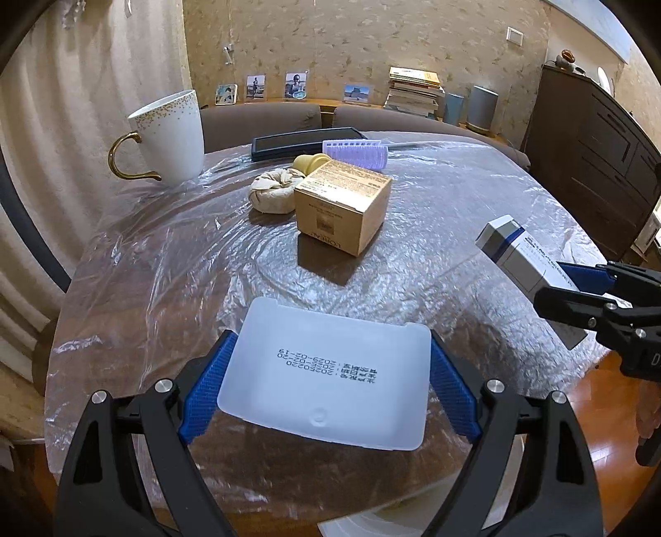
<question>the depth at the plastic-covered round table at 434,231 in cm? Return JSON.</question>
<answer>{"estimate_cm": 21.5}</answer>
<question>I need to know: is the point at 249,110 over 50 centimeters from the camera? Return JSON.</question>
<answer>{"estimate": true}</answer>
<question>What's the depth of the flat translucent white plastic tray at 324,372 in this frame in cm? Return JSON.</question>
<answer>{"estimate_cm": 9.5}</answer>
<question>Which one is less deep in the scene, the point at 151,123 or the point at 383,388? Return JSON.</question>
<answer>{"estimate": "point at 383,388"}</answer>
<question>Let me check the distance from the point at 268,238 to the plastic-covered round table at 434,231. I need it in cm. Return JSON.</question>
<answer>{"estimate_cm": 14.7}</answer>
<question>Which of the point at 268,238 and the point at 372,401 is the camera farther from? Return JSON.</question>
<answer>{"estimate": "point at 268,238"}</answer>
